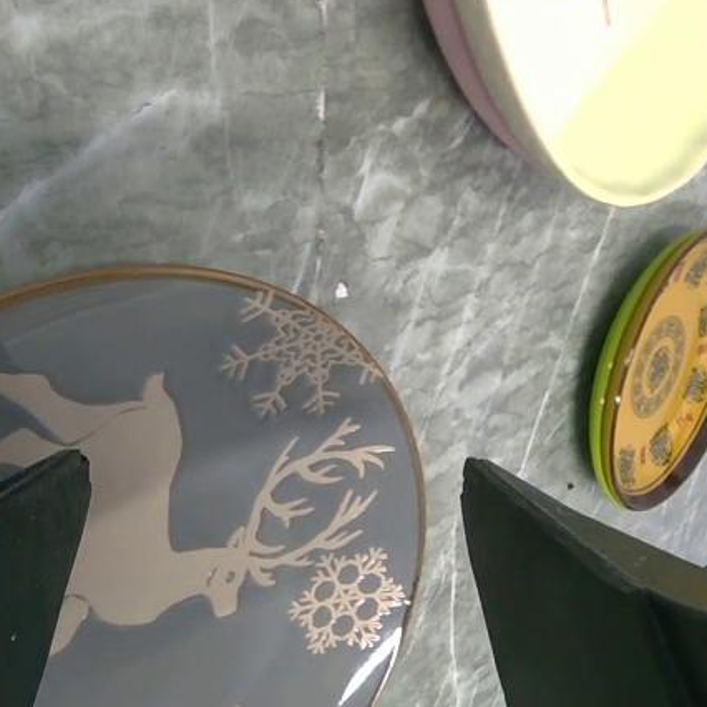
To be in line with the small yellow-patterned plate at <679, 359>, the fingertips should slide 21 cm right.
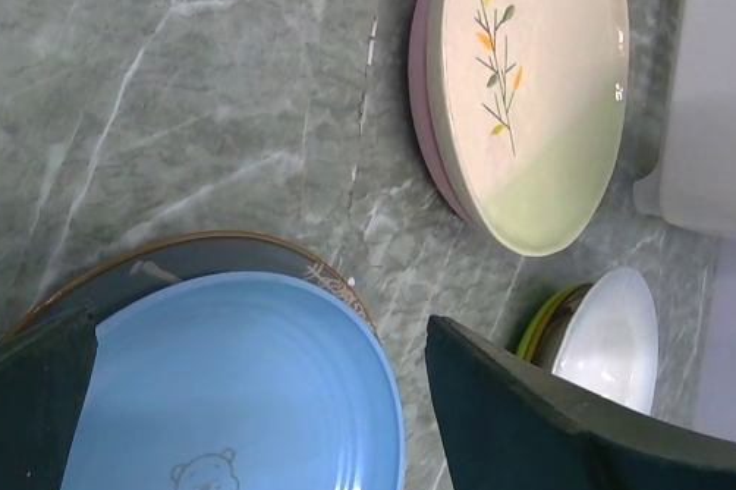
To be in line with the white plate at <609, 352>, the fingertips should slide 25 cm right.
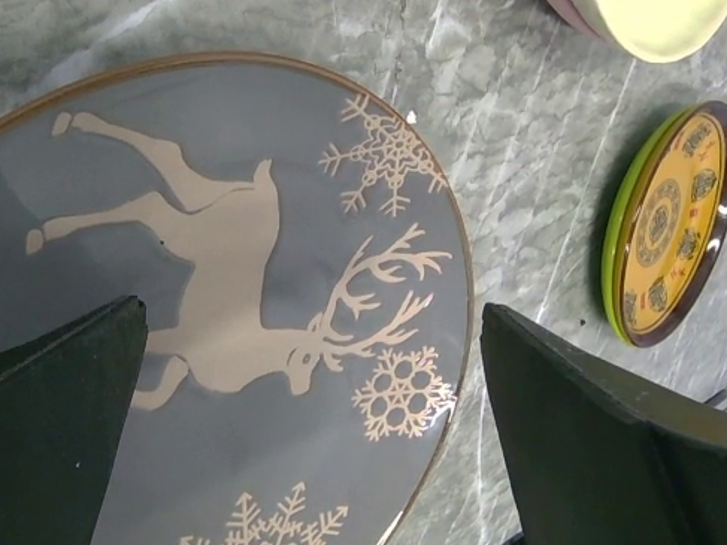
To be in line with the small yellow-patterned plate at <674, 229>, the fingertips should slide 22 cm right.
